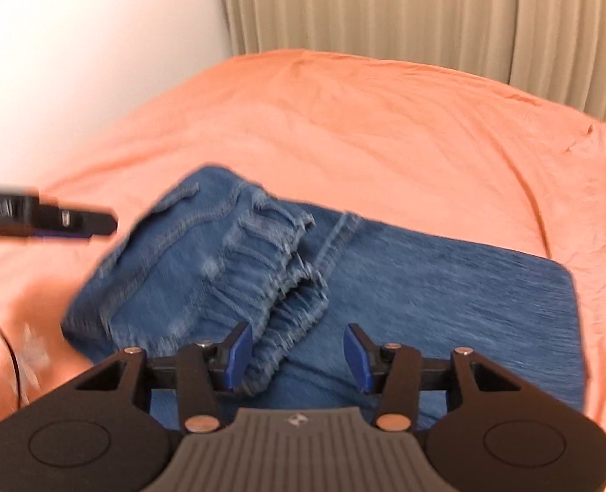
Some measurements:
between the surface at (196, 402) and the surface at (496, 176) which is further from camera
Answer:
the surface at (496, 176)
Distance between the surface at (137, 54) and the surface at (503, 232) please
No need to be exact. Say it as you would aloud.
Answer:
one thousand four hundred thirty-eight millimetres
depth from camera for the surface at (329, 118)
No need to be exact. Say it as you would aloud.
Answer:
five hundred fifty-six millimetres
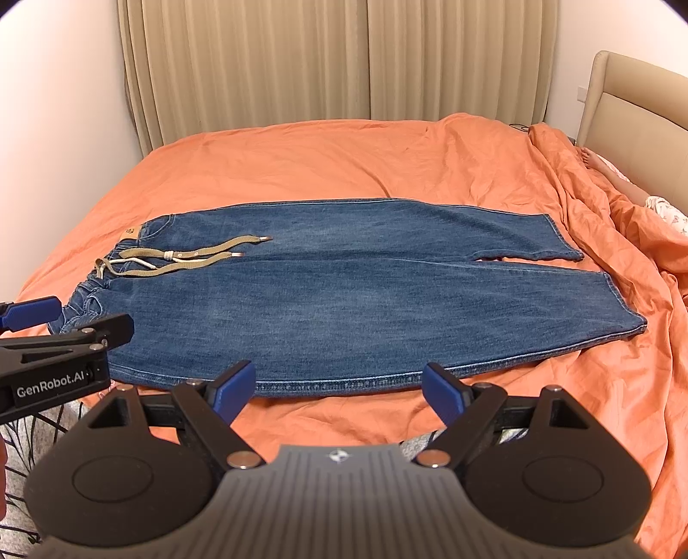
between the surface at (299, 140) and the surface at (393, 310) which is further from camera
Answer:
the surface at (299, 140)
Distance between the surface at (401, 148) and the surface at (370, 536) please
No need to be exact. Say it as you would aloud.
Answer:
nine hundred eighty millimetres
depth from camera for the surface at (370, 536)
No need to be exact. Say it as you would aloud.
Answer:
thirty-eight millimetres
